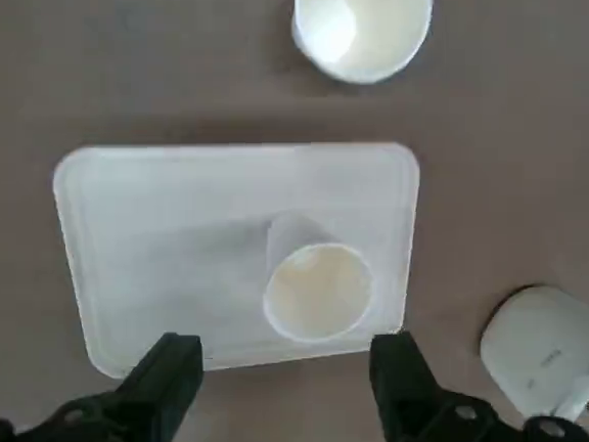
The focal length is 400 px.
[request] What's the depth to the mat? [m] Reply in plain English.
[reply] It's about 0.33 m away.
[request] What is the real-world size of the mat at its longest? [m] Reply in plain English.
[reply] Around 0.31 m long.
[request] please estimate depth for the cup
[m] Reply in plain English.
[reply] Its depth is about 0.30 m.
